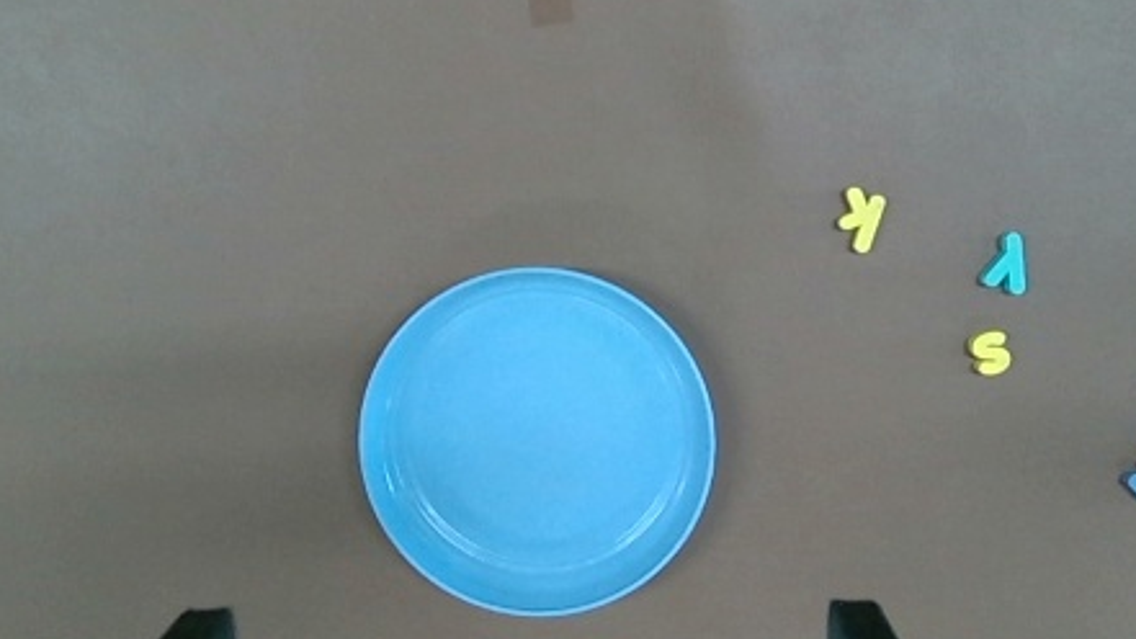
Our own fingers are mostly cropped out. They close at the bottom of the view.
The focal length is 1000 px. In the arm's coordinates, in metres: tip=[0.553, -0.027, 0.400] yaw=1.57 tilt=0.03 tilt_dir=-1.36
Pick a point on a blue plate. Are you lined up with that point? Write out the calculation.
Blue plate: pixel (537, 441)
Where the gripper would land: (607, 291)
Gap right in the image ≈ -0.042 m
Gap up in the image ≈ -0.088 m
Image right, in the arm's axes = (cos(yaw), sin(yaw)) = (cos(1.57), sin(1.57)) = (0.001, 1.000)
Image up, in the arm's axes = (-sin(yaw), cos(yaw)) = (-1.000, 0.001)
Move = gap right * image right + gap up * image up = -0.042 * (0.001, 1.000) + (-0.088) * (-1.000, 0.001) = (0.088, -0.042) m
New position = tip + move = (0.553, -0.027) + (0.088, -0.042) = (0.641, -0.069) m
Length of the move = sqrt(0.088^2 + (-0.042)^2) = 0.098 m
Lined up (within 0.02 m)? 0.098 >= 0.02, so no
